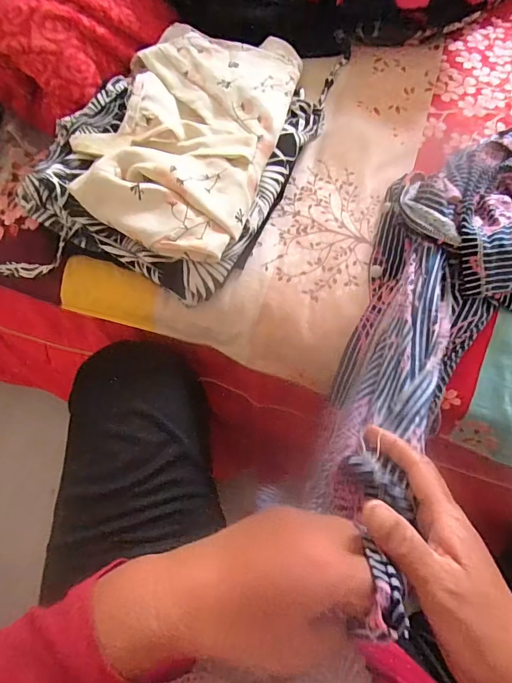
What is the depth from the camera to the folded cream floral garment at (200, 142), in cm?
46.5
